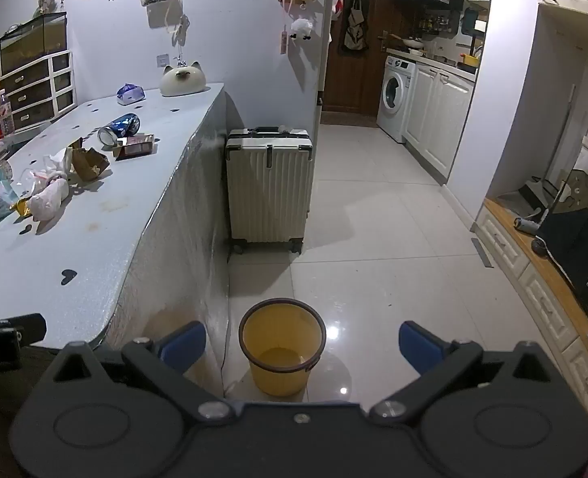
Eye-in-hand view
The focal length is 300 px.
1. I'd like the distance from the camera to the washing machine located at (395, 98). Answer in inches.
102.2 in
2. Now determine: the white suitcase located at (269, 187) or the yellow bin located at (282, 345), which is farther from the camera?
The white suitcase
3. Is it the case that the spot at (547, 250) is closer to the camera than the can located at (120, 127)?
No
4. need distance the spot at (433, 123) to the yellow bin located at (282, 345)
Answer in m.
2.008 m
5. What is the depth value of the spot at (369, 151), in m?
2.503 m
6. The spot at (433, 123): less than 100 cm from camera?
No
